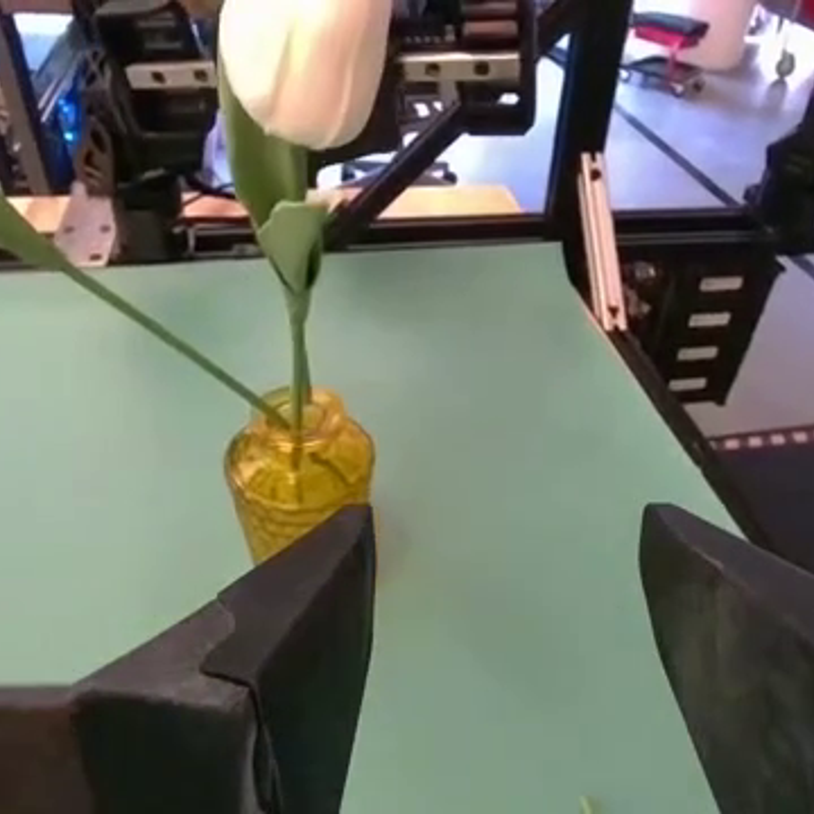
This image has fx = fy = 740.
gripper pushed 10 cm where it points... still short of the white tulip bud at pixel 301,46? no
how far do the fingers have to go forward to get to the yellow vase 21.1 cm ahead.
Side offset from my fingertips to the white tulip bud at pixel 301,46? I'd say 3.7 cm to the left.
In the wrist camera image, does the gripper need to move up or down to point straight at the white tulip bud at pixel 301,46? Shift up, then it points at the white tulip bud at pixel 301,46.
